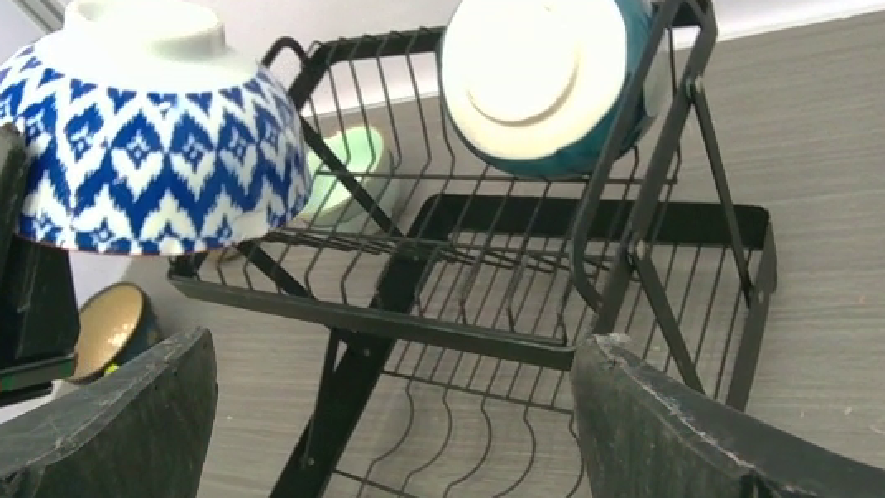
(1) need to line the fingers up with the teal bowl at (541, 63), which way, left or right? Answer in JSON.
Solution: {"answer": "right"}
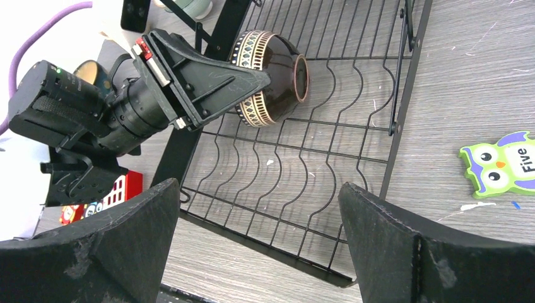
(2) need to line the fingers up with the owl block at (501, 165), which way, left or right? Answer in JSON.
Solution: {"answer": "right"}
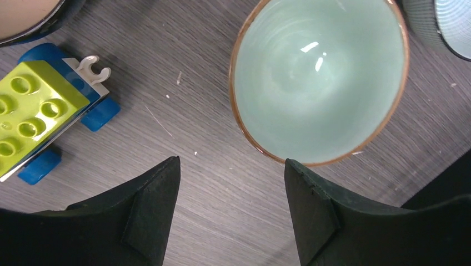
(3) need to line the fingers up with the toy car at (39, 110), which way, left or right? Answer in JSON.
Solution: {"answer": "left"}
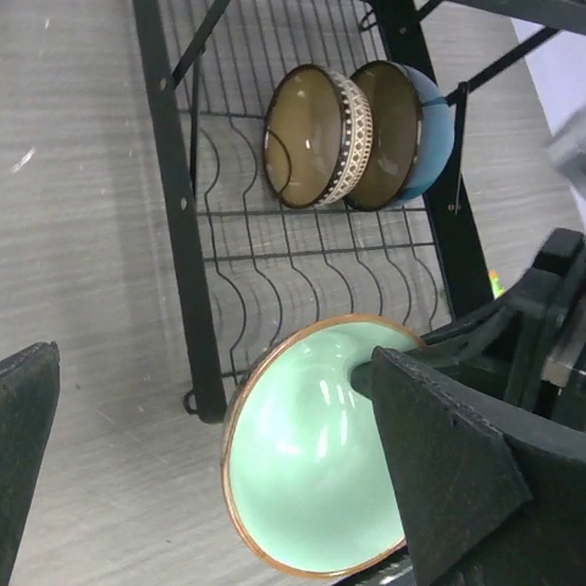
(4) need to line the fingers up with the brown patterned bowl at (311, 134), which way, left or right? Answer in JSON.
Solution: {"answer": "right"}
